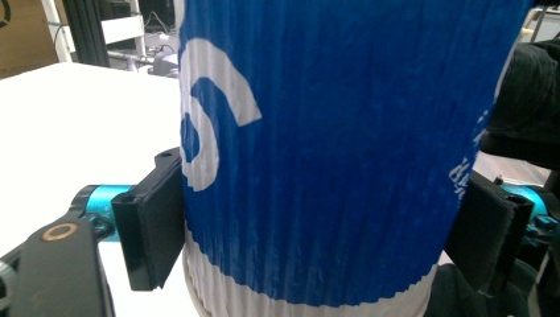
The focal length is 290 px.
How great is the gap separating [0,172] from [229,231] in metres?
0.308

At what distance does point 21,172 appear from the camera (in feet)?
0.854

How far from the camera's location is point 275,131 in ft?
0.181

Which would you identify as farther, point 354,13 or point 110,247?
point 110,247

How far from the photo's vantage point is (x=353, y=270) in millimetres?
65

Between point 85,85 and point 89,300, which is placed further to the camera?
point 85,85

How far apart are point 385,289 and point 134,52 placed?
9.725 ft

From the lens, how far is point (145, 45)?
2754mm

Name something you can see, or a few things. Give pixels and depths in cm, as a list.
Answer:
- cup [330, 164]: 5.6 cm

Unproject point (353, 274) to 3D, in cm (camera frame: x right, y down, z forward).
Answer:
(1.7, 2.6, 6.5)

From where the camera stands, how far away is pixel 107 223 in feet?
0.232

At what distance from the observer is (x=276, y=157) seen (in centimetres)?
5.7

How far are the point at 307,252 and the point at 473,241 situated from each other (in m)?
0.048

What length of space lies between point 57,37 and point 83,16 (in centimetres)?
91.3

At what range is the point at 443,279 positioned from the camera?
31.8 centimetres

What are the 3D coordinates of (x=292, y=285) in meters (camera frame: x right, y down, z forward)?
(0.003, 0.030, 0.067)

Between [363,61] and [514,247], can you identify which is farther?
[514,247]

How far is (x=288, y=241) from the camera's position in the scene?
0.063 metres
